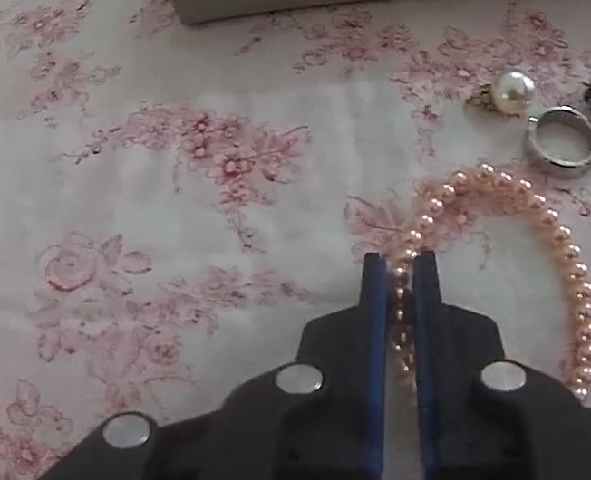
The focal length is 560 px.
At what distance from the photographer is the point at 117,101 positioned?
0.557 ft

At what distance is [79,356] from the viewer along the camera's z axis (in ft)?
0.437

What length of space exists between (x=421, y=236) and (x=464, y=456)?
0.076 m

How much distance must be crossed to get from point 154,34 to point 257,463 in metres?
0.160

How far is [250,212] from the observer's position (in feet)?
0.478

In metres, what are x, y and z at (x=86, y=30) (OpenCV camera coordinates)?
(-0.082, -0.074, 0.189)

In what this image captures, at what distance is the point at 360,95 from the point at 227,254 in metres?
0.061

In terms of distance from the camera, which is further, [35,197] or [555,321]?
[35,197]

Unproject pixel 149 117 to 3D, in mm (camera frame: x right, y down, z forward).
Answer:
(-46, -36, 164)

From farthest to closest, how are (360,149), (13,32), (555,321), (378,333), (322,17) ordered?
(13,32)
(322,17)
(360,149)
(555,321)
(378,333)

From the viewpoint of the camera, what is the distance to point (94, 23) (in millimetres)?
190

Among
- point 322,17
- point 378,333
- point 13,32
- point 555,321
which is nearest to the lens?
point 378,333

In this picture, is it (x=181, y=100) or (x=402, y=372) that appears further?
(x=181, y=100)

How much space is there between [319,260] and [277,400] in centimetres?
6.6

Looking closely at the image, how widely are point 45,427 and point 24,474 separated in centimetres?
1.4

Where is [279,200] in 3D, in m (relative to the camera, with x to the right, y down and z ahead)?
(-0.004, -0.010, 0.146)

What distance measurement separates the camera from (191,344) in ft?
0.431

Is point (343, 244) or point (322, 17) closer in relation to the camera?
point (343, 244)

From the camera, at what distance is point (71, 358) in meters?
0.133

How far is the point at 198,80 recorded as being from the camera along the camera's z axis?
17.0 cm

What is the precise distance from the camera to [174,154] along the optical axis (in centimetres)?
15.7

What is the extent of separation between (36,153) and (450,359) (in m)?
0.142

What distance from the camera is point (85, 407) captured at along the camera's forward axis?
12.7 cm
